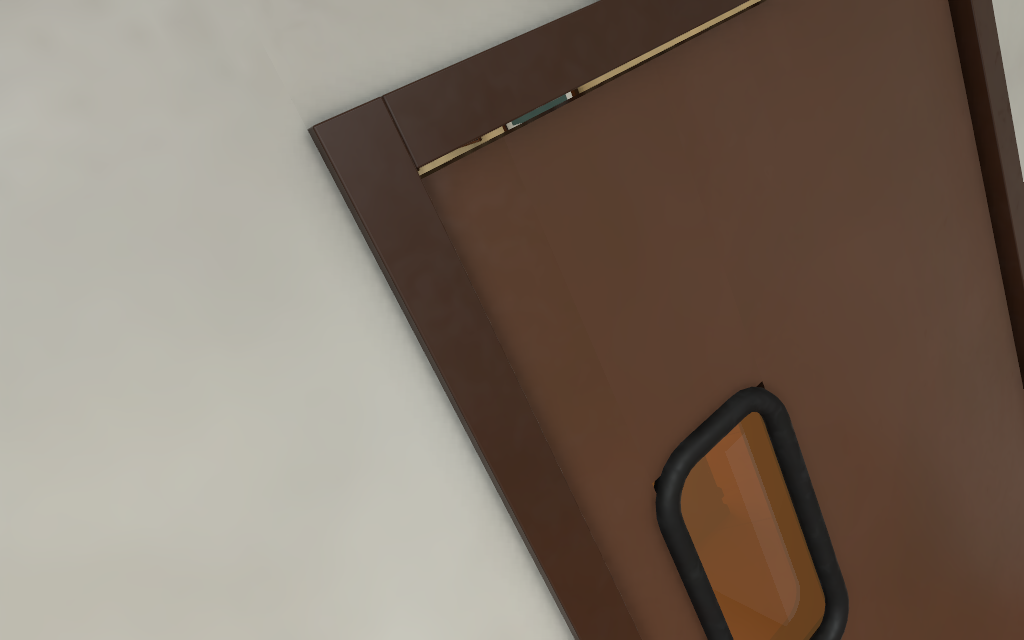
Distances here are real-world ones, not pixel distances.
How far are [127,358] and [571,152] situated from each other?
40.6 centimetres

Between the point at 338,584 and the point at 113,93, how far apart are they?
0.383m

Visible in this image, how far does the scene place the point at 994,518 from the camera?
115.0 cm

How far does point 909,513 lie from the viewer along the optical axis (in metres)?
0.999

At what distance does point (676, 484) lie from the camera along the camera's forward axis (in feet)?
2.331

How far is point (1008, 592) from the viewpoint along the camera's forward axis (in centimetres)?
119.9

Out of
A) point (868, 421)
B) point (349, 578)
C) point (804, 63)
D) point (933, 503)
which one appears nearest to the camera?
point (349, 578)

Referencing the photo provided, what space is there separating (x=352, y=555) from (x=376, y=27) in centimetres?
41.1

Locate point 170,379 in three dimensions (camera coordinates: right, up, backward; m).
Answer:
(-0.231, -0.040, -0.453)

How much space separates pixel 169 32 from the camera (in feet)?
1.443

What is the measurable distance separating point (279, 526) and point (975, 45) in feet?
3.683

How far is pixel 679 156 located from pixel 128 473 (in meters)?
0.572

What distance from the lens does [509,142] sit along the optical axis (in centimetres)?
59.3

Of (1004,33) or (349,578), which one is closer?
(349,578)

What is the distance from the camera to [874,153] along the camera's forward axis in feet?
2.925

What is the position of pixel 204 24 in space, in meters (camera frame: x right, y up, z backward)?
(-0.207, 0.199, -0.450)

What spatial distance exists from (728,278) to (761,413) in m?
0.171

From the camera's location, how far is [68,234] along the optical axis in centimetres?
41.8

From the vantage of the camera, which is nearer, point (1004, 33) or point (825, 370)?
point (825, 370)

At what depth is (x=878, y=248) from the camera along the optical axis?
91.1 cm

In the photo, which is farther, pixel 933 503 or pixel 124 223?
pixel 933 503

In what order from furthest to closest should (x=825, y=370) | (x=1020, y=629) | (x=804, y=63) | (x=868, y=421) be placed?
(x=1020, y=629), (x=868, y=421), (x=825, y=370), (x=804, y=63)

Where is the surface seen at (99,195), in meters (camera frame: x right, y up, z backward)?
(-0.262, 0.079, -0.425)
